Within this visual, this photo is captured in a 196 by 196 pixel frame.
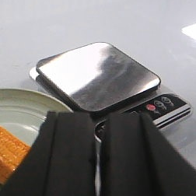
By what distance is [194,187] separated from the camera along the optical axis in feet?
0.25

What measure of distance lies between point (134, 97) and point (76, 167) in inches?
16.51

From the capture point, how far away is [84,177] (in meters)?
0.09

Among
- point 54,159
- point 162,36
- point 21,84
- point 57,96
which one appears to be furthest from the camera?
point 162,36

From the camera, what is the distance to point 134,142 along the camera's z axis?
0.10 metres

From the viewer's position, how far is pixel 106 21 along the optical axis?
0.77m

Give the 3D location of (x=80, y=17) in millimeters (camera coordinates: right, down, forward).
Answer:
(-36, -165, 772)

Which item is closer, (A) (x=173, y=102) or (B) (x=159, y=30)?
(A) (x=173, y=102)

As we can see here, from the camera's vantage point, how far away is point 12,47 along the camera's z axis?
25.80 inches

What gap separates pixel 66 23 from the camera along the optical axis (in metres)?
0.75

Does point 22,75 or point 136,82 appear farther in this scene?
point 22,75

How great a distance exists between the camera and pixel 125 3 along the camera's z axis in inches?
33.37

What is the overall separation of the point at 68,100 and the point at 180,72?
227mm

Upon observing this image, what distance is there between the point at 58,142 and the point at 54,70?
17.42 inches

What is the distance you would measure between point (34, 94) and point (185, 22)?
0.42 metres

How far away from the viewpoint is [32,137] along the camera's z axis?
46.9cm

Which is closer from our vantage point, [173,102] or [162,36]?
[173,102]

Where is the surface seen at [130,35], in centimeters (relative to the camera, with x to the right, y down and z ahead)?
(6.2, -11.9, 72.1)

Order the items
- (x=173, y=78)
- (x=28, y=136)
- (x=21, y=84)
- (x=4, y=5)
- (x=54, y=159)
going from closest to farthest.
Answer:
(x=54, y=159) < (x=28, y=136) < (x=21, y=84) < (x=173, y=78) < (x=4, y=5)

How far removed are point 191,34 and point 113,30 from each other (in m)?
0.15

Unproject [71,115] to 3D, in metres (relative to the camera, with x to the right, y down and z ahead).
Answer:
(-0.008, 0.005, 0.109)

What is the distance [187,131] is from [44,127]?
428 mm

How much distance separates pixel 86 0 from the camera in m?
0.85
